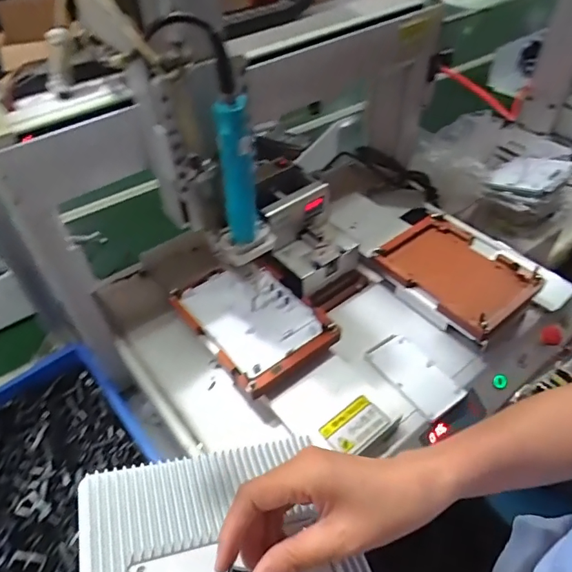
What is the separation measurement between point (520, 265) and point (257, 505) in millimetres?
586

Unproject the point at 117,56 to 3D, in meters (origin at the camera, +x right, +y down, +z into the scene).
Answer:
(-0.167, -0.228, 0.456)

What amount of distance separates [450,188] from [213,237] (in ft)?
2.010

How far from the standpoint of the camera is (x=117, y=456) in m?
0.674

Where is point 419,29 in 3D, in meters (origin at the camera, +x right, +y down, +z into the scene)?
(0.208, -0.398, 0.711)

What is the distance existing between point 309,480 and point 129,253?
3.389ft

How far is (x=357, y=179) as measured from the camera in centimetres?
96.9

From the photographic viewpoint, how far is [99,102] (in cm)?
52.7

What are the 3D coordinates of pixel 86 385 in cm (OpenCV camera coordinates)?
(-33.0, 16.3, 75.7)

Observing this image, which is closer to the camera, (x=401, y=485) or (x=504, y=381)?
(x=401, y=485)

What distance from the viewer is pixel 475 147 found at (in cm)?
113.1

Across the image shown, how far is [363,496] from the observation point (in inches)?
11.20

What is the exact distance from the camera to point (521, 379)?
0.675 metres

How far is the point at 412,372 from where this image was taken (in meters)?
0.648

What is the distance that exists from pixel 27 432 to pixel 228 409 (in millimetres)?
317

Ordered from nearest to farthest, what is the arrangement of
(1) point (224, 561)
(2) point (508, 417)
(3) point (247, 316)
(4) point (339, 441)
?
1. (1) point (224, 561)
2. (2) point (508, 417)
3. (4) point (339, 441)
4. (3) point (247, 316)

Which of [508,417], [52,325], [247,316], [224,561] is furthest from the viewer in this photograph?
[52,325]

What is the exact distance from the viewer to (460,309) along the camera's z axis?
67.3 centimetres

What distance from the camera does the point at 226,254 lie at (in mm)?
552

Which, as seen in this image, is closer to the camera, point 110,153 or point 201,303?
point 201,303

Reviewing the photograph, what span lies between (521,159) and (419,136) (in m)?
0.244
